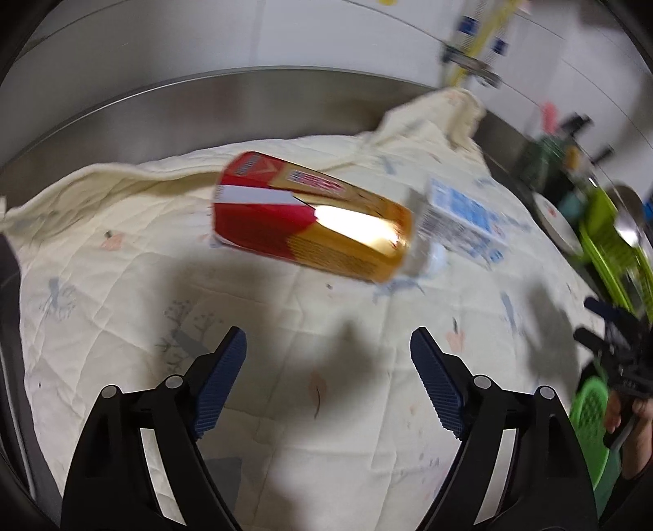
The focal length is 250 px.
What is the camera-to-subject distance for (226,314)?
16.4cm

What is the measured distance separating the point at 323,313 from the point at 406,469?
131 millimetres

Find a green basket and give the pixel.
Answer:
(591, 413)

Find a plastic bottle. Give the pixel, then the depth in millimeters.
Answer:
(432, 260), 183 millimeters

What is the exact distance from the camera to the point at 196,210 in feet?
0.69

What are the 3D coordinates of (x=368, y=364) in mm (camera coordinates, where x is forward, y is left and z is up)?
(164, -28, -70)

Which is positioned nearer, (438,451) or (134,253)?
(438,451)

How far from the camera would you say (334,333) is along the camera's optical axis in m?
0.17

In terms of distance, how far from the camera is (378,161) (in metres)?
0.33

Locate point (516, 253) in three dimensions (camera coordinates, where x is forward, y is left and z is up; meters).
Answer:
(0.287, -0.269, 0.015)

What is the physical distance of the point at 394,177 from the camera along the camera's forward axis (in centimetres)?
31.5

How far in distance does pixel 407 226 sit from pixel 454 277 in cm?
10.5

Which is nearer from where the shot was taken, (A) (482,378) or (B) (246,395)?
(A) (482,378)

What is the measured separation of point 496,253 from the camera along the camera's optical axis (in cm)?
23.0

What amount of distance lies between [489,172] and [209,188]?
532 millimetres

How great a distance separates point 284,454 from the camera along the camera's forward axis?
0.388 feet

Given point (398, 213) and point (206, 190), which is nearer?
point (398, 213)

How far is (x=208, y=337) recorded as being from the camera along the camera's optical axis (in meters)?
0.15

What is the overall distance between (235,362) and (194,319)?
8.3 cm

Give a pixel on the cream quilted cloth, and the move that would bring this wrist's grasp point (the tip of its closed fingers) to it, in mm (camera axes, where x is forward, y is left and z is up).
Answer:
(285, 367), offset (22, 28, -32)
